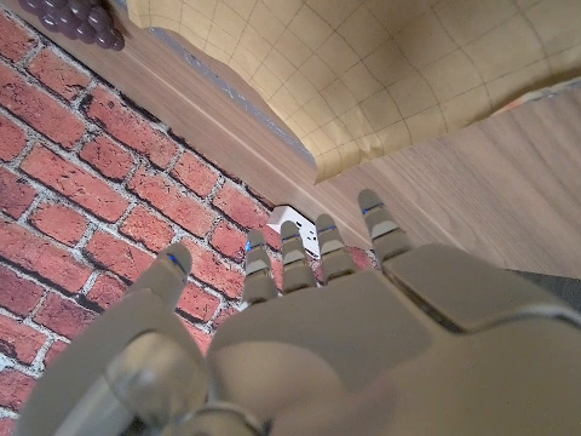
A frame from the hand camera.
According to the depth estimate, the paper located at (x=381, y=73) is 7.3 inches from the camera.
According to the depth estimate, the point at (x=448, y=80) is 6.6 inches from the camera.
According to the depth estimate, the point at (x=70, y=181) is 17.5 inches from the camera.
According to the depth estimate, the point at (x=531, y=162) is 7.9 inches from the camera.
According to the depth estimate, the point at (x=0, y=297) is 15.7 inches from the camera.
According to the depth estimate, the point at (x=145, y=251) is 19.7 inches from the camera.
